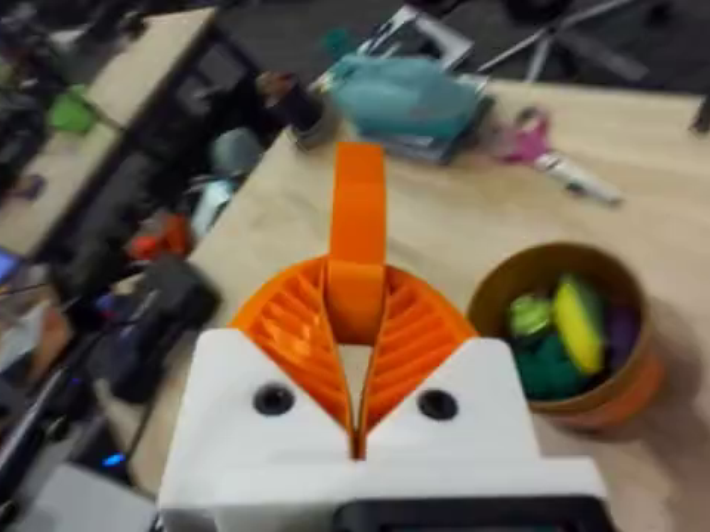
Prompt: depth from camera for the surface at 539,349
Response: ~464 millimeters

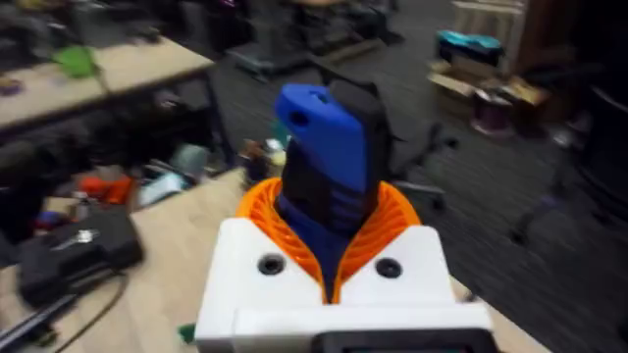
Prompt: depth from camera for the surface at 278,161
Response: ~1118 millimeters

